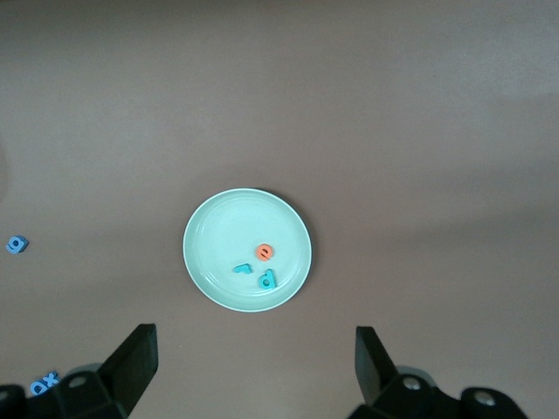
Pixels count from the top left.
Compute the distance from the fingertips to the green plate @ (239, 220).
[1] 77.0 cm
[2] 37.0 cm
[2] 37.0 cm
